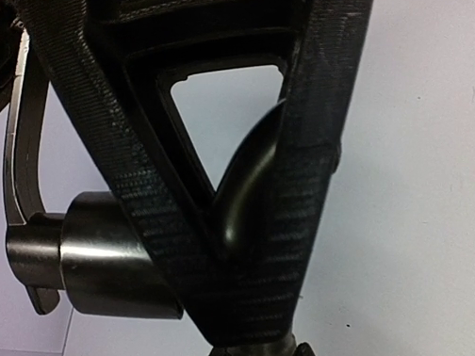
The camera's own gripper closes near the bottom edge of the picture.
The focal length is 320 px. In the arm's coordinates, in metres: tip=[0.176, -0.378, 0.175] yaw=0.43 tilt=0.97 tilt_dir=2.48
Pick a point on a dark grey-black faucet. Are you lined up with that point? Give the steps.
Dark grey-black faucet: at (114, 267)
Going straight down, the gripper lands at: (389, 322)
Offset right in the picture ~ -0.008 m
Offset up in the picture ~ 0.023 m
Picture right, in the arm's axes = (cos(yaw), sin(yaw)) = (cos(0.43), sin(0.43)) = (0.909, 0.417)
Picture up, in the arm's axes = (-sin(yaw), cos(yaw)) = (-0.417, 0.909)
Move = offset right * picture right + offset up * picture up = -0.008 * (0.909, 0.417) + 0.023 * (-0.417, 0.909) = (-0.017, 0.018) m
New position = tip + move = (0.176, -0.378) + (-0.017, 0.018) = (0.159, -0.360) m
Length of the move = sqrt((-0.017)**2 + 0.018**2) = 0.025 m
Lined up (within 0.02 m)? 0.025 >= 0.02, so no
